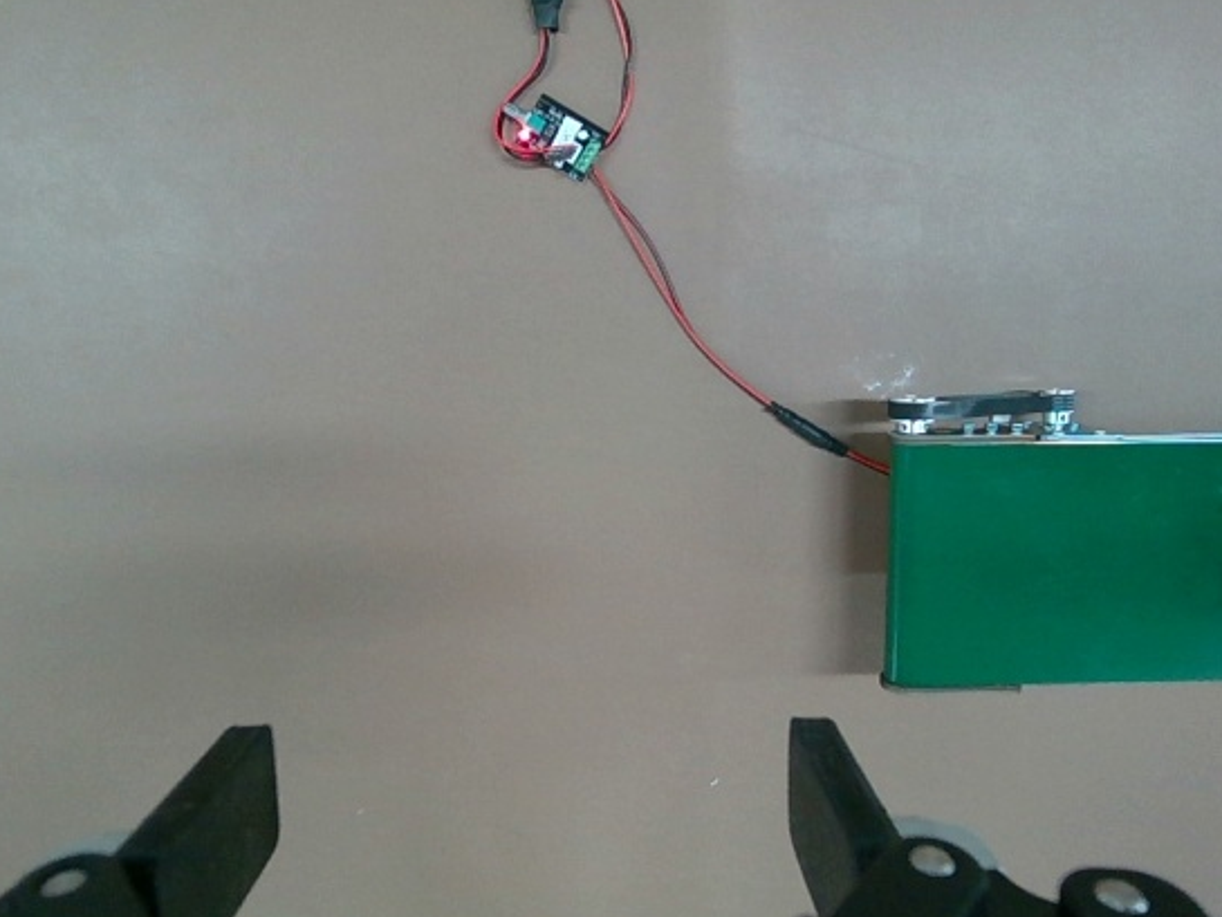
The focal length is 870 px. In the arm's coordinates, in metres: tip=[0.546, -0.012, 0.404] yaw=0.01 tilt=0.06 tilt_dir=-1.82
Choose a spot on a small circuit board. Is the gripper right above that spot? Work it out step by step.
Small circuit board: at (552, 135)
Going straight down, the gripper lands at: (586, 417)
Offset right in the picture ≈ -0.017 m
Offset up in the picture ≈ 0.179 m
Picture right, in the arm's axes = (cos(yaw), sin(yaw)) = (cos(0.01), sin(0.01)) = (1.000, 0.010)
Picture up, in the arm's axes = (-sin(yaw), cos(yaw)) = (-0.010, 1.000)
Move = offset right × picture right + offset up × picture up = -0.017 × (1.000, 0.010) + 0.179 × (-0.010, 1.000) = (-0.019, 0.179) m
Target = tip + move = (0.546, -0.012) + (-0.019, 0.179) = (0.527, 0.167) m
Length of the move = √((-0.019)² + 0.179²) = 0.180 m
Lined up (within 0.02 m)? 0.180 ≥ 0.02, so no
